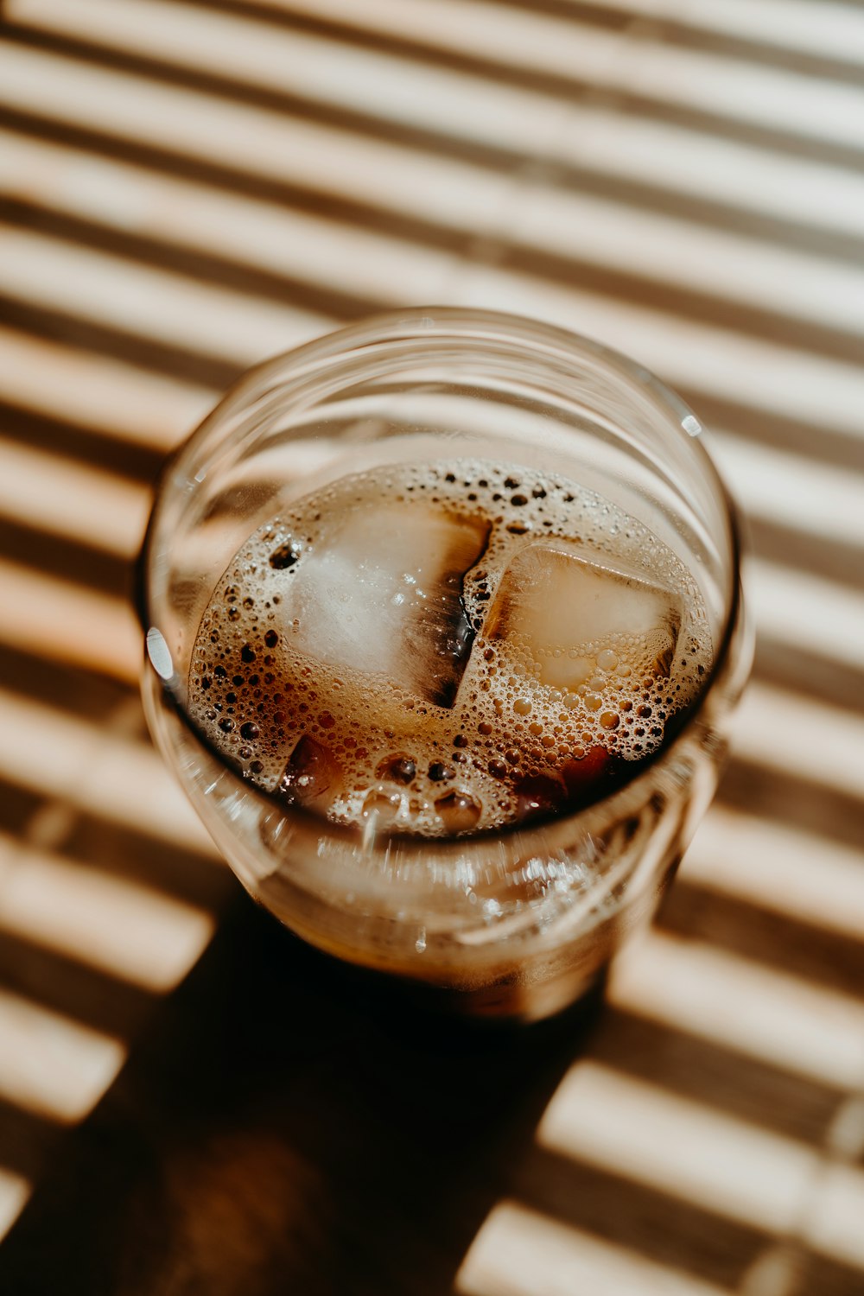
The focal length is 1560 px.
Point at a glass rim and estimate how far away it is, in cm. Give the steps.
Location: (420, 332)
Edge pixels: (264, 803), (565, 332)
Size in the image = sqrt((565 - 264)**2 + (803 - 332)**2) = 559 px
Physical size ~ 7.8 cm
Distance = focal length * physical size / size in the image = 1560 * 7.8 / 559 = 21.8 cm
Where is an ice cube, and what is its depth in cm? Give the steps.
Location: (389, 595)
Edge pixels: (316, 660), (477, 520)
Size in the image = sqrt((477 - 316)**2 + (660 - 520)**2) = 213 px
Physical size ~ 3.0 cm
Distance = focal length * physical size / size in the image = 1560 * 3.0 / 213 = 22.0 cm
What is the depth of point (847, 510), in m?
0.263
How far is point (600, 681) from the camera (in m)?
0.210
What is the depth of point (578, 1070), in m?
0.224
